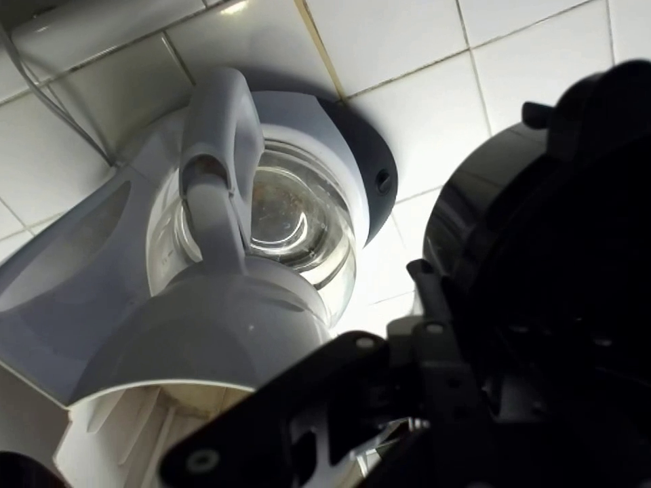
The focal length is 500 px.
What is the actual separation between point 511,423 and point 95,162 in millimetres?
459

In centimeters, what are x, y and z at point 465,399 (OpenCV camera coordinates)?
(2.6, 2.9, 9.1)

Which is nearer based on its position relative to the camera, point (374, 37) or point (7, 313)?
point (7, 313)

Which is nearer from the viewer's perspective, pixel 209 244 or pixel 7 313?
pixel 7 313

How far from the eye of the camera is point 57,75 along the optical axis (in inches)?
16.73

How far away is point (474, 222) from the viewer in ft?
0.48

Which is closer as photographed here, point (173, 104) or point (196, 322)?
point (196, 322)

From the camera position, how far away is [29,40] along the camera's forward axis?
1.346 feet

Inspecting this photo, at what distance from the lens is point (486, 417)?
87 millimetres

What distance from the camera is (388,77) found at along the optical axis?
0.42 m

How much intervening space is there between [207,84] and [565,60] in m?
0.30

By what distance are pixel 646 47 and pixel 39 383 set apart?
1.575ft

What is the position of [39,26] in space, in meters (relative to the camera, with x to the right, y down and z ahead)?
(-0.222, -0.170, 0.407)

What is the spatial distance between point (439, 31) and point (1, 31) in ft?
1.14

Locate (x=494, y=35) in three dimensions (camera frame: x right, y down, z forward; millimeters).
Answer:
(139, -171, 401)

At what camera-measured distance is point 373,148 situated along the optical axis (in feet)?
1.41

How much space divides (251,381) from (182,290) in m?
0.08

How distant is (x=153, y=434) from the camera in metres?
0.30

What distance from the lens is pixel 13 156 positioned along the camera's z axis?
0.47 meters

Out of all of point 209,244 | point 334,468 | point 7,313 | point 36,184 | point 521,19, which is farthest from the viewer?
point 36,184

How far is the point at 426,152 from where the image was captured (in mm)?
458

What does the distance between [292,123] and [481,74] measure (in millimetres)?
168

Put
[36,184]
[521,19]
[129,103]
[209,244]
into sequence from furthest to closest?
[36,184]
[129,103]
[521,19]
[209,244]
